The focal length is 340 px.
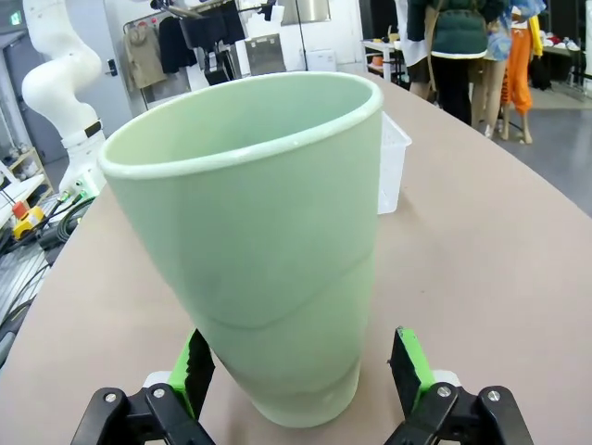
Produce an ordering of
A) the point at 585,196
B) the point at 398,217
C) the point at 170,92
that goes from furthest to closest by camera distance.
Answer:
the point at 170,92, the point at 585,196, the point at 398,217

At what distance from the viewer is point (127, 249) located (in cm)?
32.8

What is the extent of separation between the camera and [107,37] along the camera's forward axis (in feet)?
9.457

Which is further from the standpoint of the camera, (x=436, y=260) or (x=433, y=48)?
(x=433, y=48)

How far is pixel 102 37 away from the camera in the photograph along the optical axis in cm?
286.6

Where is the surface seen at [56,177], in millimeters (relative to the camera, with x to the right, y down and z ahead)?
(-2915, -575, 3372)

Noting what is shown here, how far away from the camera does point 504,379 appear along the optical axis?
0.158 m

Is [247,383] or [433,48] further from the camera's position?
[433,48]

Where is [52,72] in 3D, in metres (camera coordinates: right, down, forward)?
(-0.539, -0.338, 0.555)

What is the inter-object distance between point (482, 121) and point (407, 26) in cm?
86.9

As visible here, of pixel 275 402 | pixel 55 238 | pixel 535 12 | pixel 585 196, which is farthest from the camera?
pixel 585 196

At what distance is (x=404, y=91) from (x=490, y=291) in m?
0.560

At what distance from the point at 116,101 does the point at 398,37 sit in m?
3.035

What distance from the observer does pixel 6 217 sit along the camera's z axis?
727 mm

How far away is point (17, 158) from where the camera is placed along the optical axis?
2365 millimetres

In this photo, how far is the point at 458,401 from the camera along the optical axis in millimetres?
84

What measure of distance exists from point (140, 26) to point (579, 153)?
15.082 ft

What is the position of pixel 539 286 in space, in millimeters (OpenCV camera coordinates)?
(185, 47, 206)

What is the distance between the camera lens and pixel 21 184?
2.987 ft

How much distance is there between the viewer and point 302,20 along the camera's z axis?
11.331 feet

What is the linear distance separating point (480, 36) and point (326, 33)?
258.7cm

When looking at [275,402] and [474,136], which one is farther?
[474,136]

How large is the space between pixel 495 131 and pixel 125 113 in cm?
378.4
